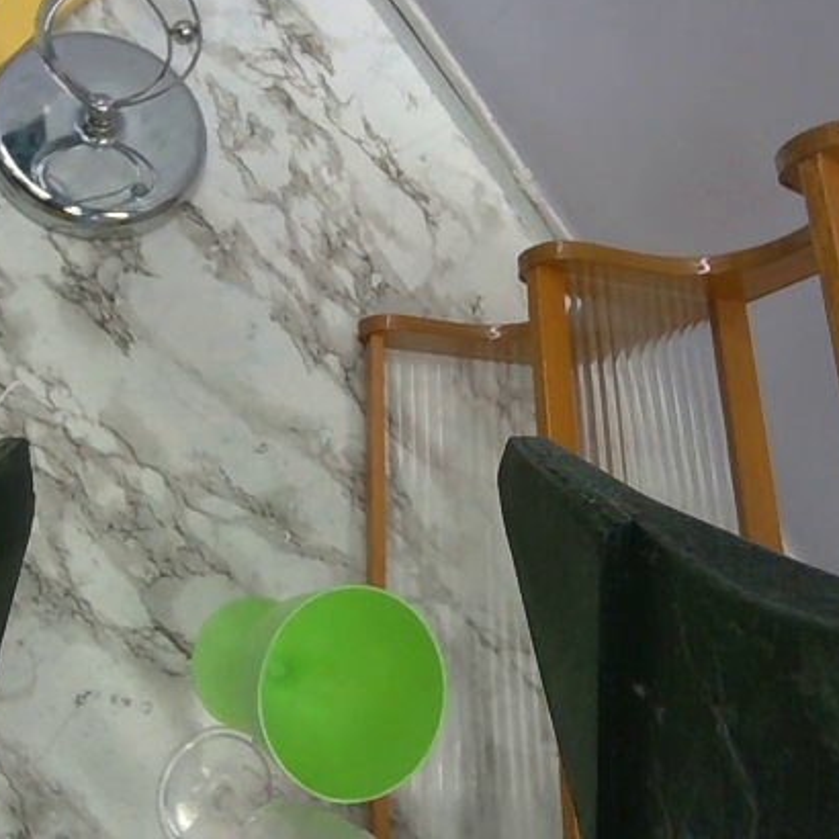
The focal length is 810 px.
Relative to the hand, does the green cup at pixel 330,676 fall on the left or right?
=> right
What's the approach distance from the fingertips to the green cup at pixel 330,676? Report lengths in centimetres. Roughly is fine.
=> approximately 5 cm
